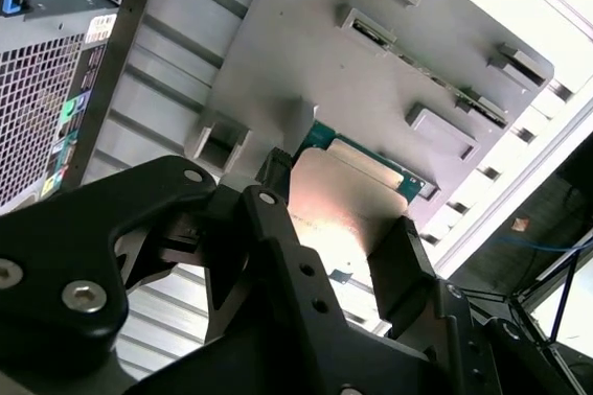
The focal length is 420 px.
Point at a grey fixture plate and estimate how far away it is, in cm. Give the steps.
Location: (292, 52)
Opposite edges: (248, 11), (498, 138)
Span in pixels = sqrt((498 - 248)**2 + (138 - 11)**2) = 280 px
Physical span ~ 21.6 cm
Distance from the camera = focal length * physical span / span in pixels = 420 * 21.6 / 280 = 32.4 cm
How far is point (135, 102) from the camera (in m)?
0.327
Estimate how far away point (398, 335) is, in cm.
12.3
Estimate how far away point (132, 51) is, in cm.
30.7
